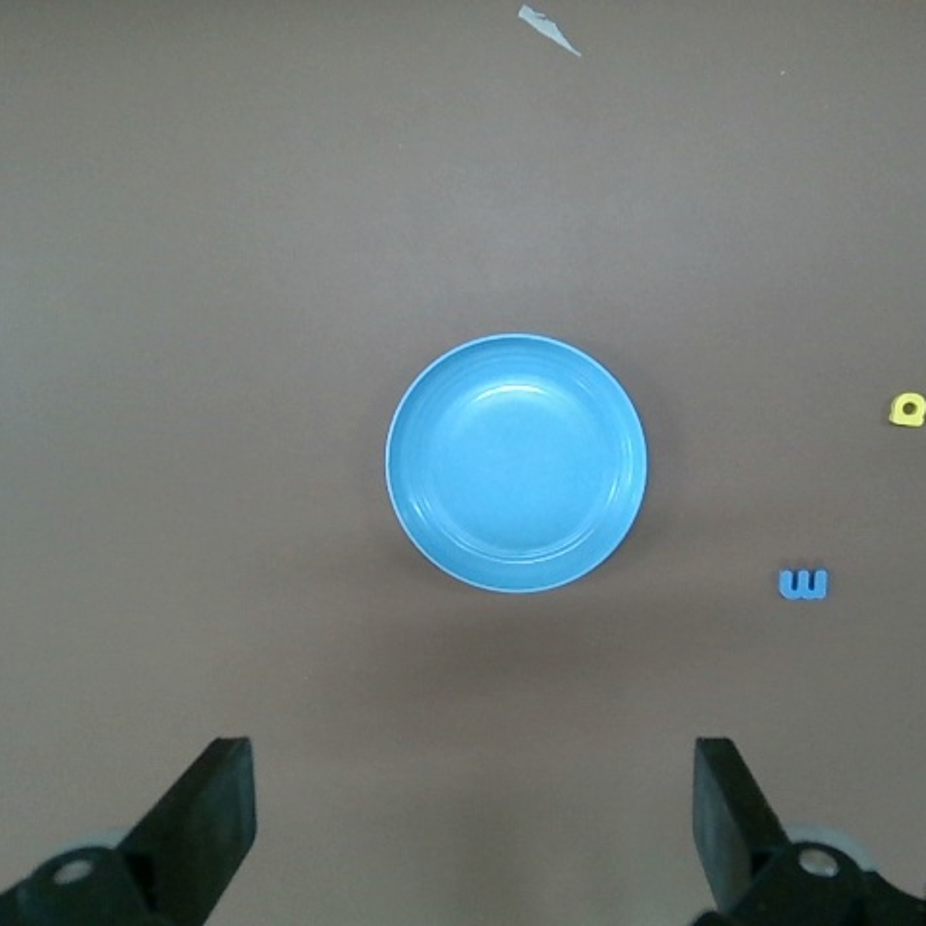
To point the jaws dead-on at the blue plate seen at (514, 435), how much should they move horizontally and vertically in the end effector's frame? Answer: Right: 0.3 centimetres; up: 5.4 centimetres.
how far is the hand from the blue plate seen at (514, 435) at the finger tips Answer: 42.7 centimetres.
